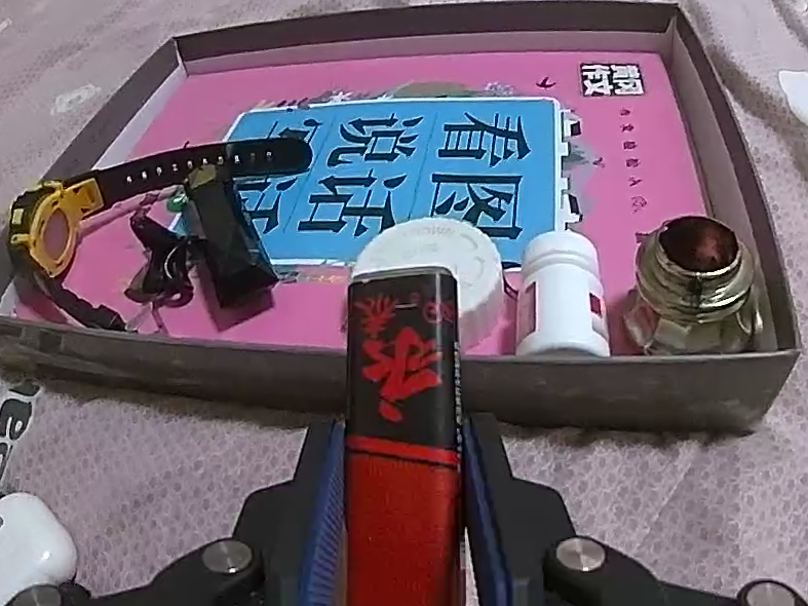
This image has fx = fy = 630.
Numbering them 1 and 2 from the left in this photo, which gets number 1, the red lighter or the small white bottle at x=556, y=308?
The red lighter
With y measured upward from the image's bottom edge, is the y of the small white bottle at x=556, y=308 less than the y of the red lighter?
No
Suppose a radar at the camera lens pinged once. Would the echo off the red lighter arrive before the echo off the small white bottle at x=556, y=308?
Yes
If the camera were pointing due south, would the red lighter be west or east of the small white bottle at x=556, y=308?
East
